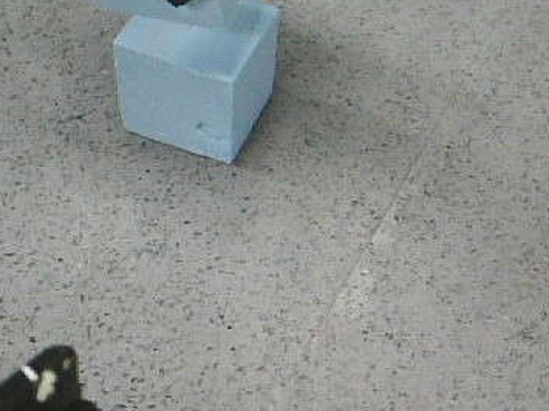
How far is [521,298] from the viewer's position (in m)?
0.356

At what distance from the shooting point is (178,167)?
0.390 meters

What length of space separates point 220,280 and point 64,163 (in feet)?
0.339

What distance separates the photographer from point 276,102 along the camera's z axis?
42.3 centimetres

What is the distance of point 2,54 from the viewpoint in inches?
16.92

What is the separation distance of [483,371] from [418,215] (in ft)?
0.282

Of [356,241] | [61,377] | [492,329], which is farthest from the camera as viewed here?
[356,241]

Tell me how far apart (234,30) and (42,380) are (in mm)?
285

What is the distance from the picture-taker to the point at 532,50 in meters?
0.467

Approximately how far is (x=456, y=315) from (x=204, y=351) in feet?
0.379

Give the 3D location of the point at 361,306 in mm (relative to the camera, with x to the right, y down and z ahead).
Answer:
(40, 46, 348)

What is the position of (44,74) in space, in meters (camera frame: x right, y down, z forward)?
(-0.125, -0.071, 0.423)

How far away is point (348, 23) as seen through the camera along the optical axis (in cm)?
46.9

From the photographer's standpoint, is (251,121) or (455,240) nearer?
(455,240)

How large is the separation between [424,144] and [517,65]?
96 millimetres

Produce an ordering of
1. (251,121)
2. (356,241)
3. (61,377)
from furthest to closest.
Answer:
(251,121)
(356,241)
(61,377)

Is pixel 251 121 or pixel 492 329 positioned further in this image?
pixel 251 121

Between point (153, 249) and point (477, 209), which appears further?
point (477, 209)

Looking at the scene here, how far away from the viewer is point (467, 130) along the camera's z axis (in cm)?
42.0

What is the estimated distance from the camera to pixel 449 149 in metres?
0.410

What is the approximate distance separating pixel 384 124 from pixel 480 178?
0.060 m

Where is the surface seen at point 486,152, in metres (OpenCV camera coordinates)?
(0.116, -0.029, 0.411)

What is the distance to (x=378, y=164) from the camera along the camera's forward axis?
0.400 meters
